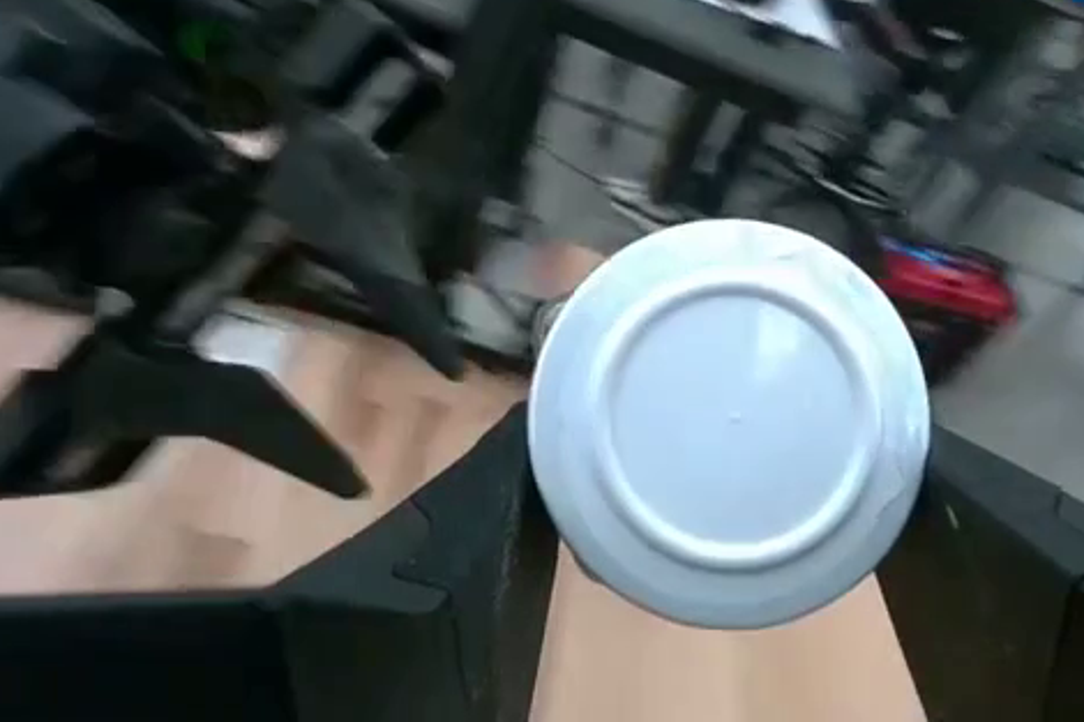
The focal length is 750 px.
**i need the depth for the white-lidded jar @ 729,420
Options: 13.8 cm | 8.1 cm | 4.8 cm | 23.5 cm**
8.1 cm

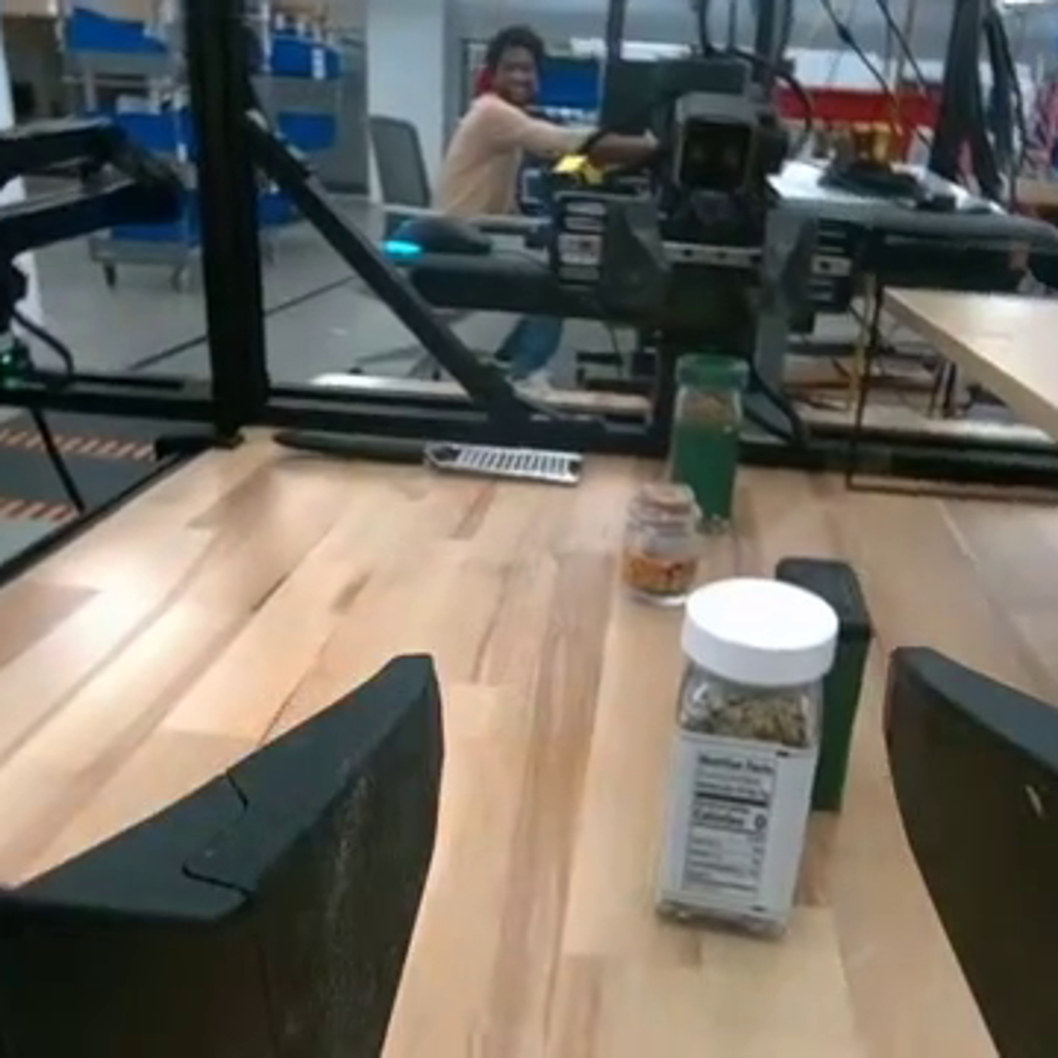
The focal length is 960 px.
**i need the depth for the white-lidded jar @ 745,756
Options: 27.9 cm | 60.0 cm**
27.9 cm

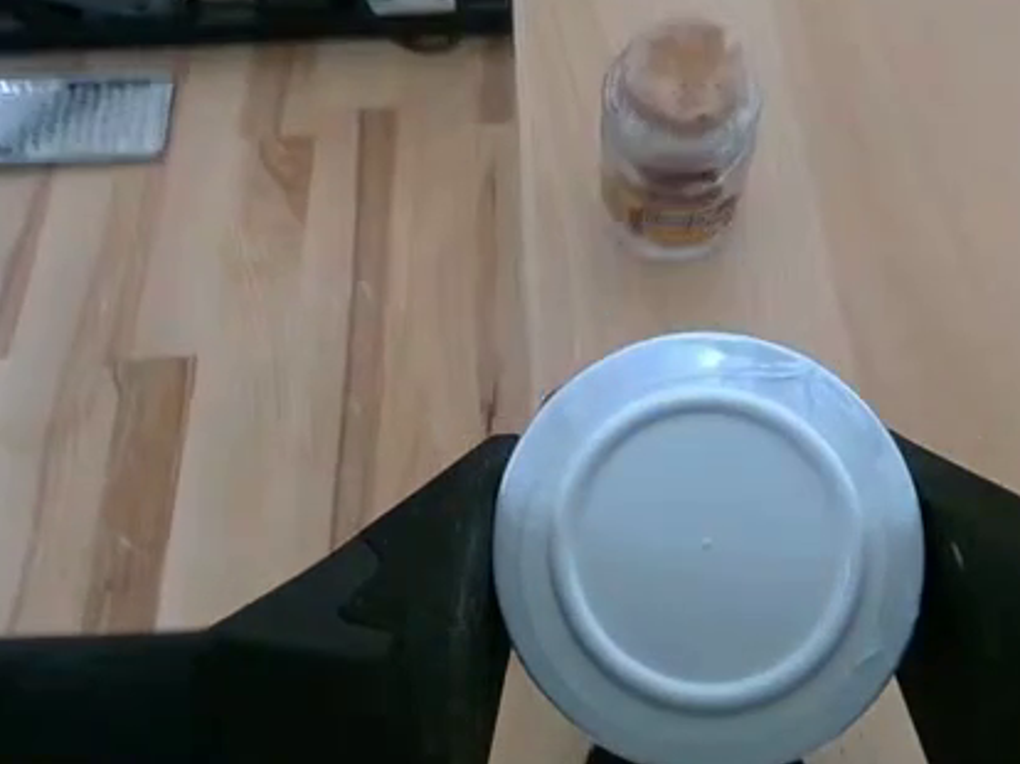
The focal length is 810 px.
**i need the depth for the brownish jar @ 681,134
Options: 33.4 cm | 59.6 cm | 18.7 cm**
18.7 cm

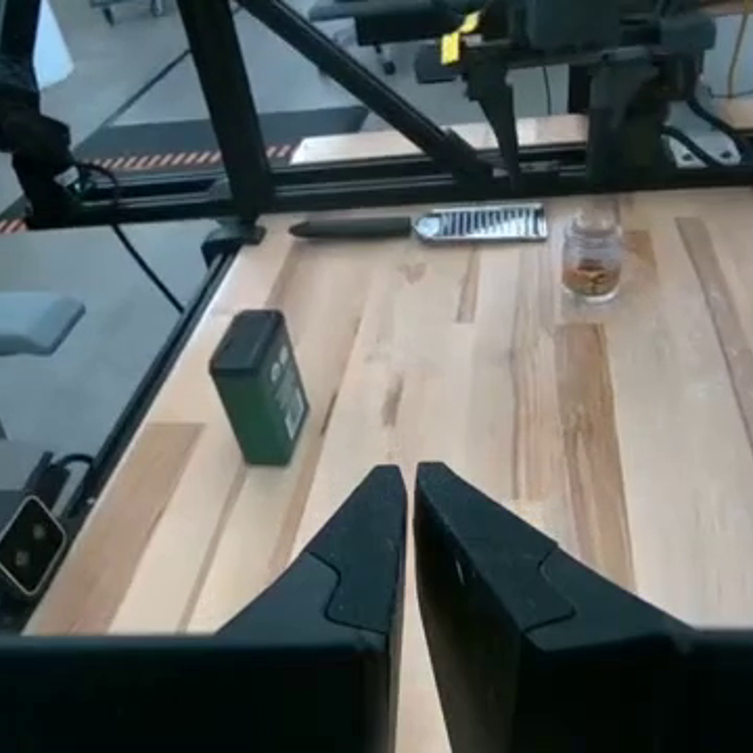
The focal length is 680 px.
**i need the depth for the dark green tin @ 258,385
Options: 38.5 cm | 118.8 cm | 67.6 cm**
38.5 cm

